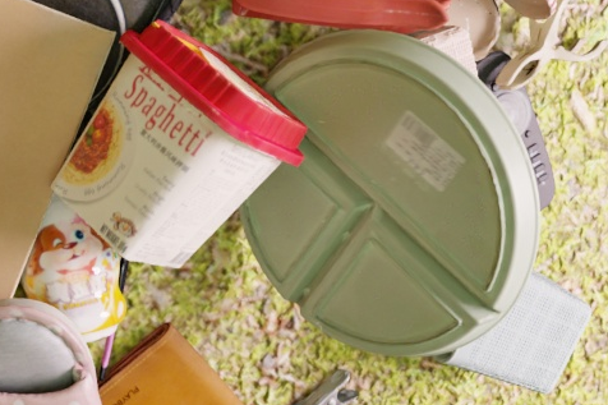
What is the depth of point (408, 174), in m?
0.766
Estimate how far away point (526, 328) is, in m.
0.860
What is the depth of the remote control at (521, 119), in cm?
90.9
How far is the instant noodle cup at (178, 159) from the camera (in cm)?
73.6
